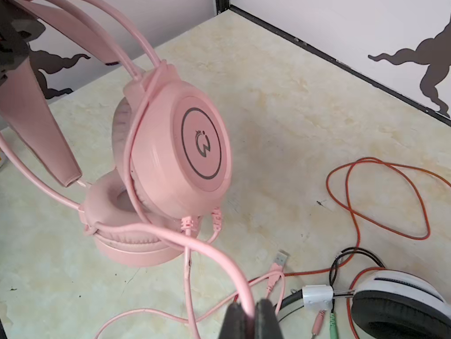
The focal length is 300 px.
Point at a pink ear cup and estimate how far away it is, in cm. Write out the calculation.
Pixel: (180, 148)
Edges: (181, 81), (181, 217)
Size in pixels = 217 - 81 = 136 px
Physical size ~ 9.3 cm
Depth = focal length * physical size / size in pixels = 300 * 9.3 / 136 = 20.5 cm
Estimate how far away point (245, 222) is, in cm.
44.8
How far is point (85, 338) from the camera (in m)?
0.364
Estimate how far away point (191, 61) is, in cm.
69.5
